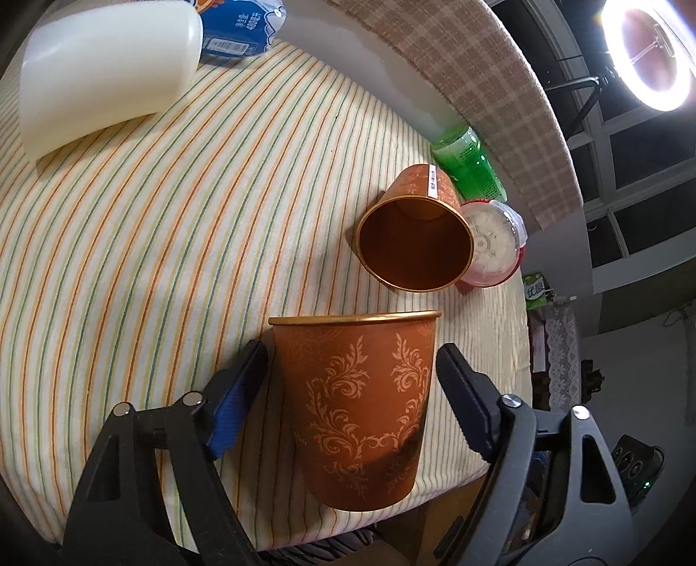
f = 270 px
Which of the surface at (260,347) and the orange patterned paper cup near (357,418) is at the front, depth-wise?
the orange patterned paper cup near (357,418)
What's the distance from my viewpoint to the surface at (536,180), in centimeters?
38 centimeters
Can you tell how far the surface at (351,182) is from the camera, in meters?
0.20 meters
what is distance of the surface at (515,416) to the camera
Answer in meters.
0.06 meters
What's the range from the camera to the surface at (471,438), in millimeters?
72 millimeters
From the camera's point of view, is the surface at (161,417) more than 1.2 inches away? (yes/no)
yes
